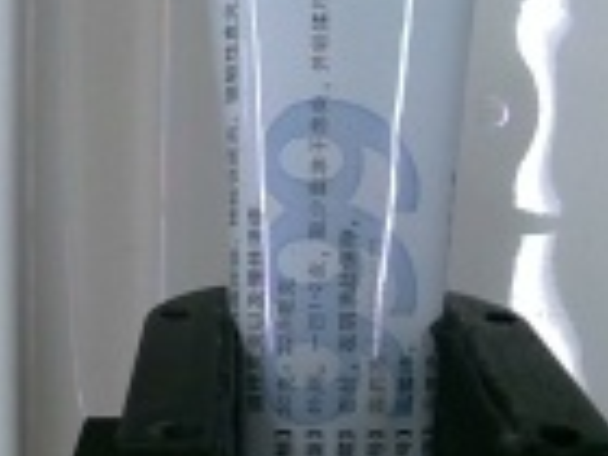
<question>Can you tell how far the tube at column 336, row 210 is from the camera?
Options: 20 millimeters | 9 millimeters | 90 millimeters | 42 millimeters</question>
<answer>90 millimeters</answer>
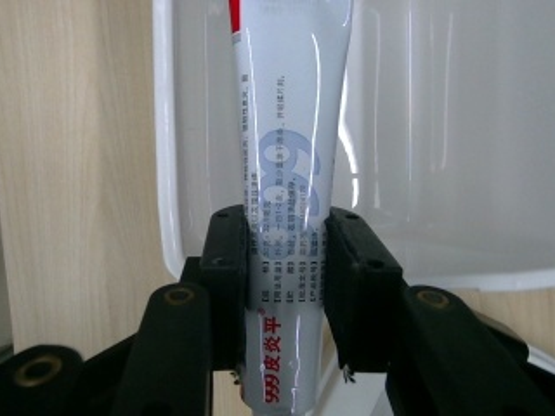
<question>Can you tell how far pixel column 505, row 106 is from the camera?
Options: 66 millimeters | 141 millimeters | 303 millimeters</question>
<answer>303 millimeters</answer>
